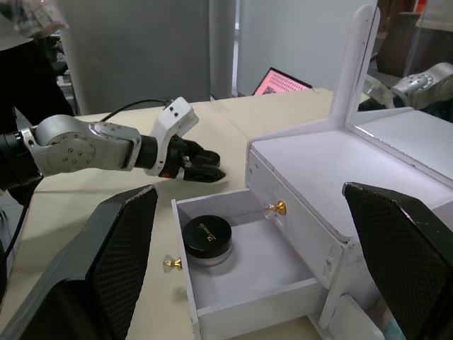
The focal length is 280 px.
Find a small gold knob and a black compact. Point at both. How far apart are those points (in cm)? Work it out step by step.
Small gold knob: pixel (170, 263), depth ≈ 26.8 cm
Black compact: pixel (207, 235), depth ≈ 29.2 cm
Offset in the image plane ≈ 3.9 cm
Depth offset = 29.2 − 26.8 = 2.4 cm
Total distance = √(offset in the image plane² + depth offset²) = √(3.9² + 2.4²) = 4.6 cm
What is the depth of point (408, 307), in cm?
6.9
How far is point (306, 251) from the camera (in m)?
0.229
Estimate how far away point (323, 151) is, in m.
0.292
